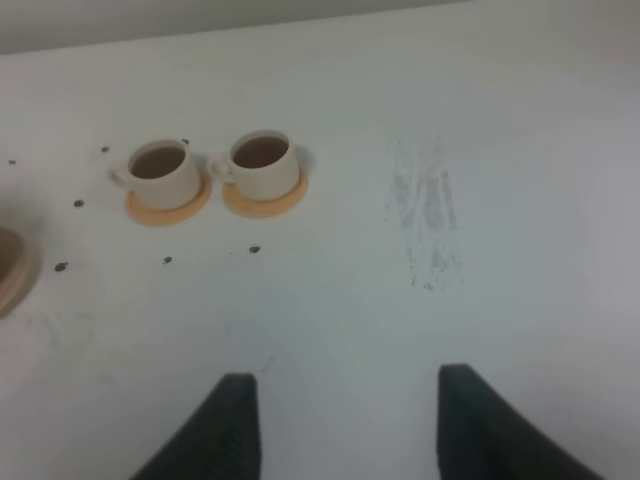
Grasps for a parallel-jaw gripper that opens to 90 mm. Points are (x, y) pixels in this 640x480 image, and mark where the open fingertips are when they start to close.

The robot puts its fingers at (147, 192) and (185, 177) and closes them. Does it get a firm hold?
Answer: No

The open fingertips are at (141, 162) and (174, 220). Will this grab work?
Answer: Yes

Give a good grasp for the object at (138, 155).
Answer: [[118, 206], [212, 163]]

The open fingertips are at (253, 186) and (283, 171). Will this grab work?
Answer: No

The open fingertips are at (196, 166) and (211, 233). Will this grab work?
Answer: No

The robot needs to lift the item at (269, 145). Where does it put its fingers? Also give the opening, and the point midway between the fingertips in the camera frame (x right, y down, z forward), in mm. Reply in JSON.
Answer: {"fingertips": [[225, 199], [309, 158]], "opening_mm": 80, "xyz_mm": [-42, -55, 508]}

